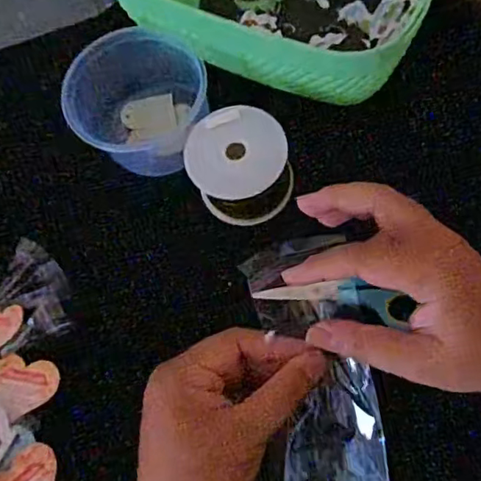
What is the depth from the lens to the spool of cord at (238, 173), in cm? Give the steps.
Opposite edges: (238, 105), (238, 226)
Actual size across the line of sight ≈ 8.2 cm
Apparent size = 226 - 105 = 121 px
Focal length ≈ 540 px
Depth = focal length · actual size / apparent size = 540 · 8.2 / 121 = 36.6 cm
